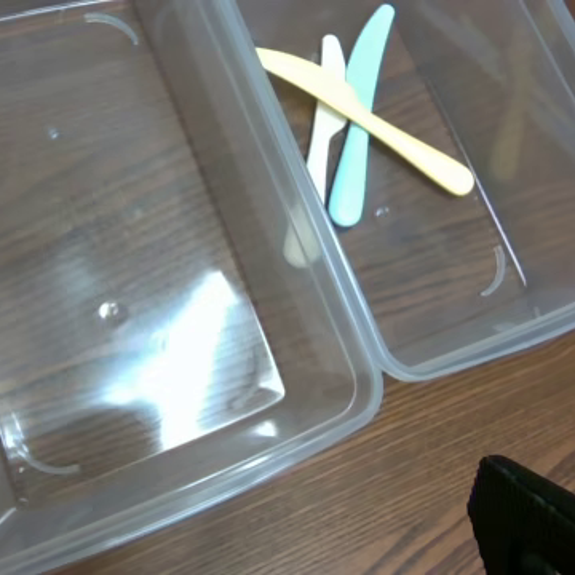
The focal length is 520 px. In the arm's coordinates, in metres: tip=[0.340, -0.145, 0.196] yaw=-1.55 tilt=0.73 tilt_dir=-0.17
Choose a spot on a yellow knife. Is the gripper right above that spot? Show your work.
Yellow knife: pixel (296, 71)
Going straight down, the gripper lands at: (161, 439)
Gap right in the image: about 0.077 m
Gap up in the image: about 0.234 m
Image right, in the arm's axes = (cos(yaw), sin(yaw)) = (cos(-1.55), sin(-1.55)) = (0.021, -1.000)
Image up, in the arm's axes = (-sin(yaw), cos(yaw)) = (1.000, 0.021)
Move = gap right * image right + gap up * image up = 0.077 * (0.021, -1.000) + 0.234 * (1.000, 0.021) = (0.236, -0.072) m
New position = tip + move = (0.340, -0.145) + (0.236, -0.072) = (0.576, -0.217) m
Length of the move = sqrt(0.236^2 + (-0.072)^2) = 0.247 m
Lined up (within 0.02 m)? 0.247 >= 0.02, so no
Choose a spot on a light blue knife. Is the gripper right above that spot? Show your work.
Light blue knife: pixel (371, 45)
Going straight down, the gripper lands at: (161, 439)
Gap right in the image: about 0.136 m
Gap up in the image: about 0.269 m
Image right, in the arm's axes = (cos(yaw), sin(yaw)) = (cos(-1.55), sin(-1.55)) = (0.021, -1.000)
Image up, in the arm's axes = (-sin(yaw), cos(yaw)) = (1.000, 0.021)
Move = gap right * image right + gap up * image up = 0.136 * (0.021, -1.000) + 0.269 * (1.000, 0.021) = (0.272, -0.130) m
New position = tip + move = (0.340, -0.145) + (0.272, -0.130) = (0.612, -0.275) m
Length of the move = sqrt(0.272^2 + (-0.130)^2) = 0.301 m
Lined up (within 0.02 m)? 0.301 >= 0.02, so no
